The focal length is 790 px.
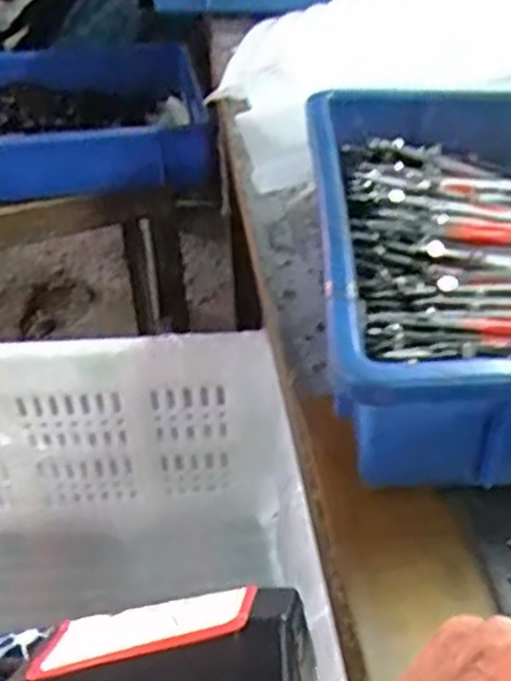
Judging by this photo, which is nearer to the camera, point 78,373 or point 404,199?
point 404,199

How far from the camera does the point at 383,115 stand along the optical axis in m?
0.487

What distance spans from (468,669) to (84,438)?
19.91 inches

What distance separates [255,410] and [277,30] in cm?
33.6

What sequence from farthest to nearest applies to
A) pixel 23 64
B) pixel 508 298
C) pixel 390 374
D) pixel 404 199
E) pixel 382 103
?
1. pixel 23 64
2. pixel 382 103
3. pixel 404 199
4. pixel 508 298
5. pixel 390 374

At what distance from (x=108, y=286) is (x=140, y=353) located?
1.009 metres

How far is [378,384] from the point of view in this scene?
280mm

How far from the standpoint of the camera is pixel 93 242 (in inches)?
64.37

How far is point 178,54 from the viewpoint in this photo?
101.8 centimetres

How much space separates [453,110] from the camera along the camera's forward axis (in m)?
0.491

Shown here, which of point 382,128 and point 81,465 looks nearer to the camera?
point 382,128

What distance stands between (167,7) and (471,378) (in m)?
0.653

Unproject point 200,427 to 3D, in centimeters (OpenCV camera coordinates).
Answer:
(-4.6, 7.4, 66.5)

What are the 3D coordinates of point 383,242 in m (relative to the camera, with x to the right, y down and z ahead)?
(0.063, -0.048, 0.392)

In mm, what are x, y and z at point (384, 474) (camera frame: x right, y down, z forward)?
(54, 56, 322)

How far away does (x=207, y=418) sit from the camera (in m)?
0.659

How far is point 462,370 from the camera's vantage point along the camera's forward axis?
0.919 ft

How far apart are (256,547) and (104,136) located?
0.442 metres

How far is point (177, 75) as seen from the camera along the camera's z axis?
103.4 cm

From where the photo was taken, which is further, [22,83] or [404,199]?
[22,83]

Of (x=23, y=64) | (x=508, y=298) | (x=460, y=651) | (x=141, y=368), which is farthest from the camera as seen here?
(x=23, y=64)

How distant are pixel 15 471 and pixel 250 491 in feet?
0.660

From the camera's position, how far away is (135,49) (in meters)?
0.993
